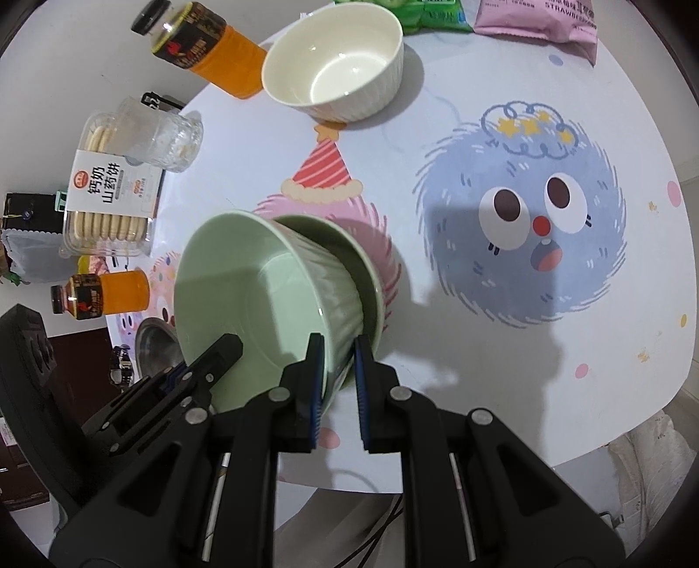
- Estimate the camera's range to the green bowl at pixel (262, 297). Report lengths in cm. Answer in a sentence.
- The picture puts the green bowl at pixel (262, 297) at a depth of 18.1 centimeters.
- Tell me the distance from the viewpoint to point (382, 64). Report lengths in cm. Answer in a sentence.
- From where the picture was taken, point (382, 64) is about 18.3 centimeters away.
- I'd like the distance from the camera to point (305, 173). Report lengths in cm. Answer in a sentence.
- The distance between the lens and point (305, 173) is 22.0 centimeters.
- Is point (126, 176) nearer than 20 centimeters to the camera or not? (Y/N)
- N
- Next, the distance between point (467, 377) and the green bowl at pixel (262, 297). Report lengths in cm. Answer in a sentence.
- The green bowl at pixel (262, 297) lies at a distance from point (467, 377) of about 16.1 centimeters.
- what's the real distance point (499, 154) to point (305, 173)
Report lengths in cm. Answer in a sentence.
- From point (499, 154) to point (305, 173) it is 15.8 centimeters.
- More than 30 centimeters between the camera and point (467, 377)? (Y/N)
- N
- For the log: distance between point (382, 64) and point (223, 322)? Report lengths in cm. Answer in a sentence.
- The 3D distance between point (382, 64) and point (223, 322) comes to 24.8 centimeters.
